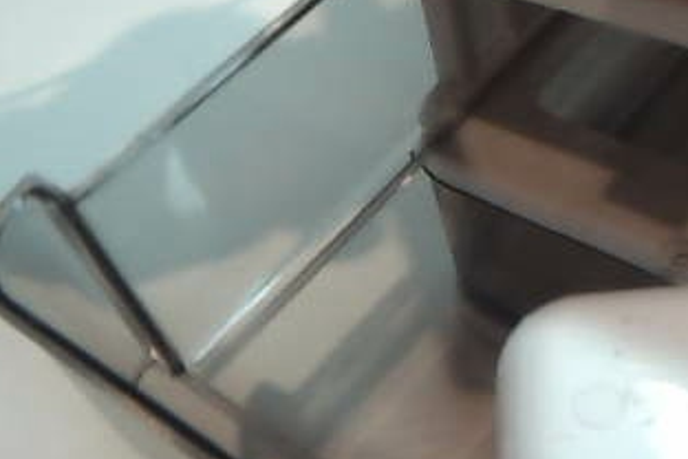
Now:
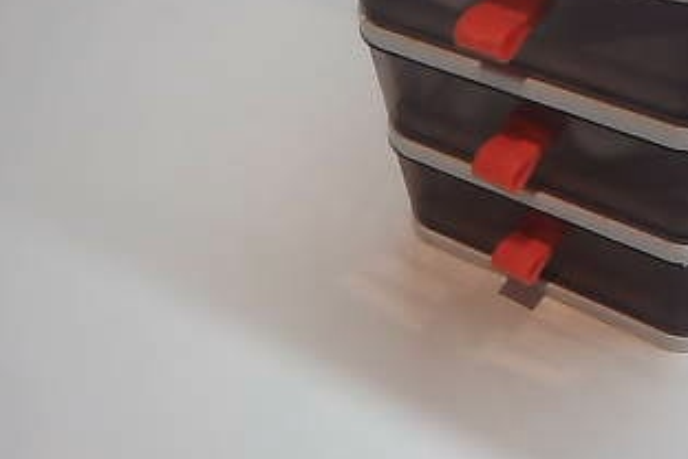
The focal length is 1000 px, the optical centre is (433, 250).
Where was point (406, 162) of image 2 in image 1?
[448, 192]
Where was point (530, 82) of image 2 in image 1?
out of view
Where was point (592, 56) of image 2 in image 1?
out of view
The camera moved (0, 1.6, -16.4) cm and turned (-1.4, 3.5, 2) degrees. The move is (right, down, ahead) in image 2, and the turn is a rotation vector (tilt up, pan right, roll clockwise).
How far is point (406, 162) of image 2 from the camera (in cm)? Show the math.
Same point in image 1: (448, 192)
Lens distortion: small
Corrected for the turn = (448, 192) rotated by (1.4, -3.5, -2) degrees = (384, 168)
Disparity in x = 384 - 406 = -22 px
Pixels from centre = 384 - 433 = -49 px
Depth = (focal length * move right - pixels from centre * move ahead) / disparity = (1000 * 0 - (-49) * (-16.4)) / (-22) = (0 - 803.6) / (-22) = -803.6 / (-22) = 36.5 cm
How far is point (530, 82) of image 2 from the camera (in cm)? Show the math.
Same point in image 1: out of view, so can't triangulate
Depth by eye: about 28.7 cm
